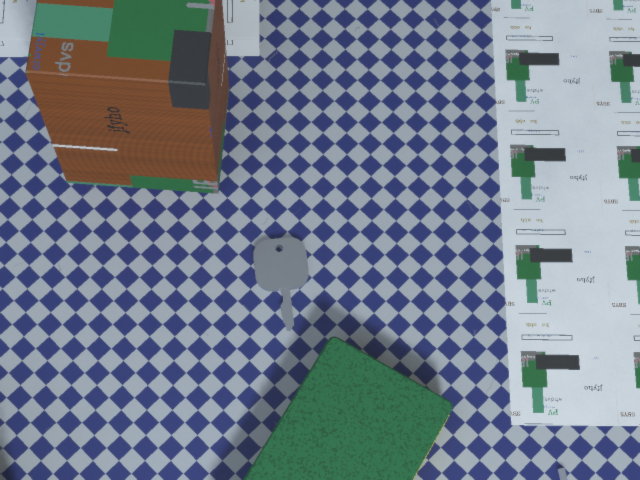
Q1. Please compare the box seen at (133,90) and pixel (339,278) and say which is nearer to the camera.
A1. box seen at (133,90)

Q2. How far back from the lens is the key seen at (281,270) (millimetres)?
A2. 708

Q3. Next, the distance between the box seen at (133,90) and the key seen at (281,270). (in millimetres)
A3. 139

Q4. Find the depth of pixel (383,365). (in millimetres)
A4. 667

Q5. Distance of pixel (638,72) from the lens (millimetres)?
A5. 758

